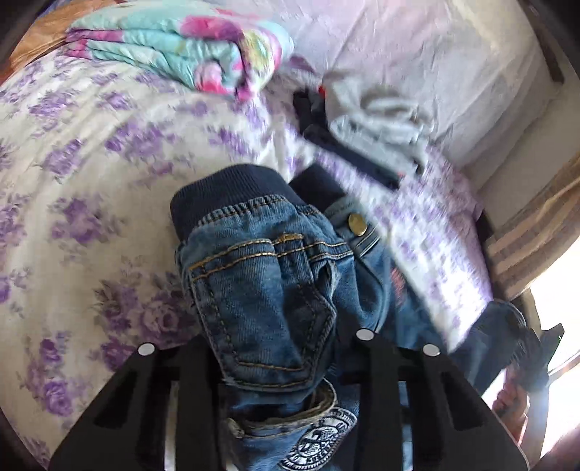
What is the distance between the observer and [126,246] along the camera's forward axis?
11.3 cm

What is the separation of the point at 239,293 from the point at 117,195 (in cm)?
12.6

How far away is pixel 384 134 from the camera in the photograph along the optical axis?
1.150 ft

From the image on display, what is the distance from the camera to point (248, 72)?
0.250 m

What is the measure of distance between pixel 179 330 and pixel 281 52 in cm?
50.2

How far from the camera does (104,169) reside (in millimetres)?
127

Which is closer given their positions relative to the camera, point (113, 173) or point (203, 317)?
point (203, 317)

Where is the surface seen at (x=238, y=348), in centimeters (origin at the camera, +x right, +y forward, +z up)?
(-1.8, 7.2, -4.0)

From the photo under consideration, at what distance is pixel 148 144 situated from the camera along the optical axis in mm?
161

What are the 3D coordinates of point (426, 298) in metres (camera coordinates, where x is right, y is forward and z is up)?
(0.220, 0.298, -0.098)

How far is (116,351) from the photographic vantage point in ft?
0.261

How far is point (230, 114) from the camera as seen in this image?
24.3cm

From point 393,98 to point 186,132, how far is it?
395mm

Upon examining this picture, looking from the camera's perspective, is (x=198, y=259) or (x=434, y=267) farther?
(x=434, y=267)

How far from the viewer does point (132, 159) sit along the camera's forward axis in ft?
0.476

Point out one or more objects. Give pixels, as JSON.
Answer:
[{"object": "purple-flowered bed", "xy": [91, 174]}, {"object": "pale pillow", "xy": [417, 54]}, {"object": "folded floral blanket", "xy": [181, 47]}]

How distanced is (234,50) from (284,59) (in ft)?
1.119

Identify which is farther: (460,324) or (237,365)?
(460,324)
